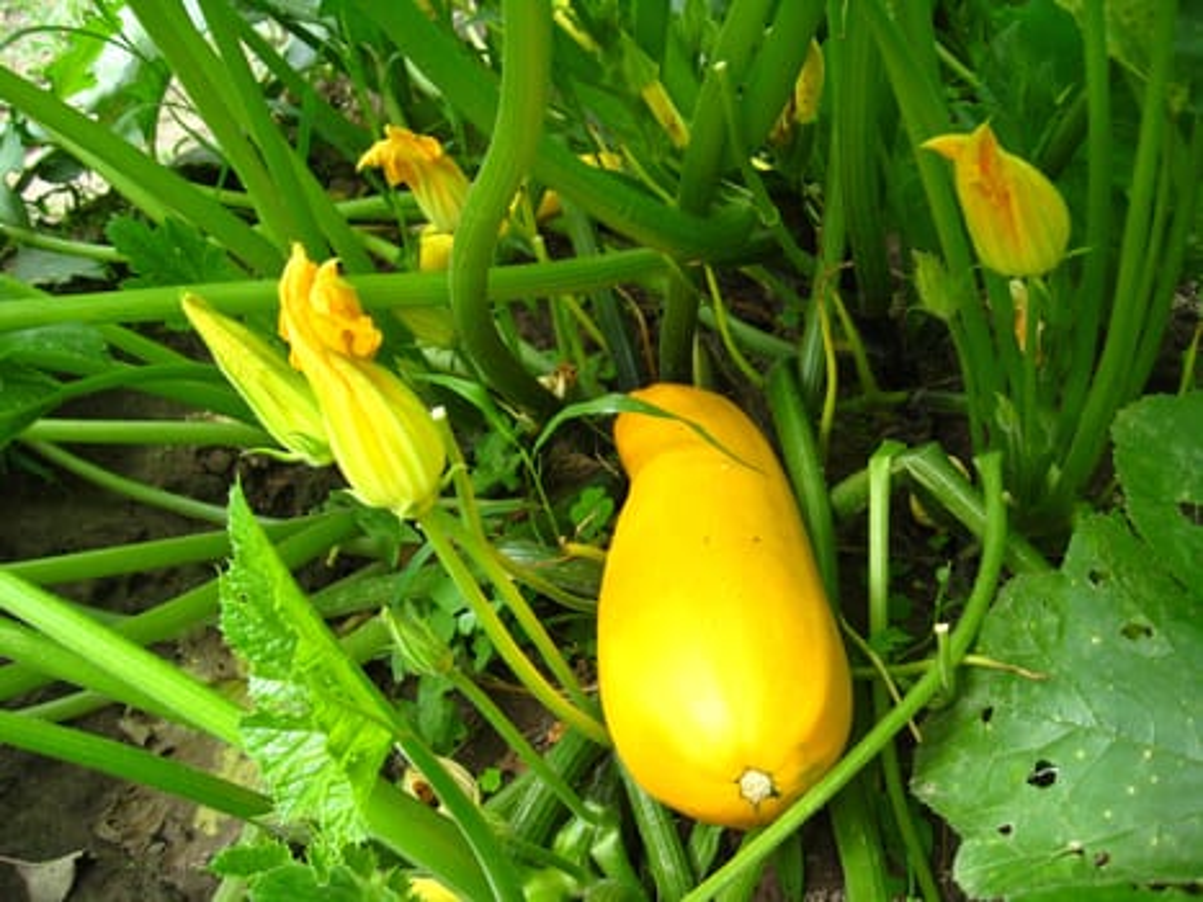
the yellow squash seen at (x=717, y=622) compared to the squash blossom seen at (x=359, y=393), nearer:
The squash blossom
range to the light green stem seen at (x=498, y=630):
927 millimetres
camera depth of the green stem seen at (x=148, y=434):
1188 millimetres
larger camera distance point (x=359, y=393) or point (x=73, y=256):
Point (x=73, y=256)
